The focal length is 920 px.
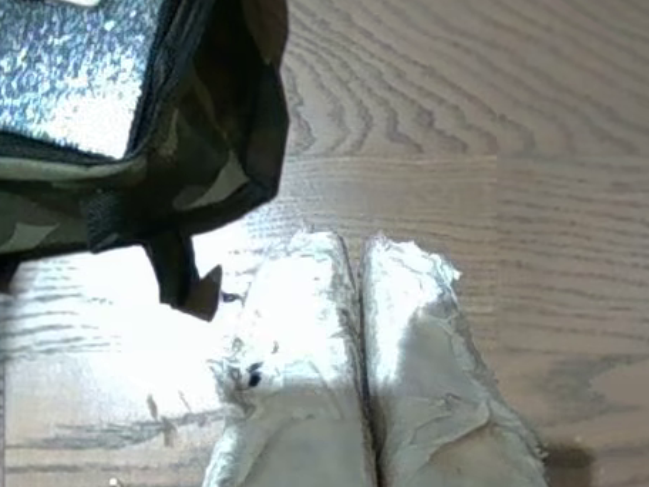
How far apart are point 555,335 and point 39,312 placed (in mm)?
340

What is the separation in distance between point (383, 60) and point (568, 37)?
12.3 cm

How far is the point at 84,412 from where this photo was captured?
59.1cm

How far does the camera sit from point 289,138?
0.616 m

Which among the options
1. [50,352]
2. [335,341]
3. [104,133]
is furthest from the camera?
[50,352]

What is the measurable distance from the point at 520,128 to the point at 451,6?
0.308ft

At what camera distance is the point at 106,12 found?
18.29 inches

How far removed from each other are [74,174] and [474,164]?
27.0 centimetres

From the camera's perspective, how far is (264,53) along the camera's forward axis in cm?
59.8

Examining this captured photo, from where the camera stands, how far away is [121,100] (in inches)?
18.12

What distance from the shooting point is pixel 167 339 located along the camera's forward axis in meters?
0.598

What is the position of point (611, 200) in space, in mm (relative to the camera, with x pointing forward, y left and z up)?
(612, -186, 27)

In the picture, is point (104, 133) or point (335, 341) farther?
point (104, 133)

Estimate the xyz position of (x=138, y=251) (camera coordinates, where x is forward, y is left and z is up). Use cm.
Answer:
(60.7, 12.5, -0.6)

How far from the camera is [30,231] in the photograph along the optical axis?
558 mm

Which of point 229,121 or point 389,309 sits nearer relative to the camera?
point 389,309

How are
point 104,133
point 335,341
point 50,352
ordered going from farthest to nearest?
point 50,352, point 104,133, point 335,341

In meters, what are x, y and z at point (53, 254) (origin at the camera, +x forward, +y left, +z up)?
(0.603, 0.181, -0.007)

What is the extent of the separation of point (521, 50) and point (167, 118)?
269 mm

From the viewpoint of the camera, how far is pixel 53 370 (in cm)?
59.4

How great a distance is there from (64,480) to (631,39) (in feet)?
1.554

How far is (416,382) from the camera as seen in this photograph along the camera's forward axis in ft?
0.348

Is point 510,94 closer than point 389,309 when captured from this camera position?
No
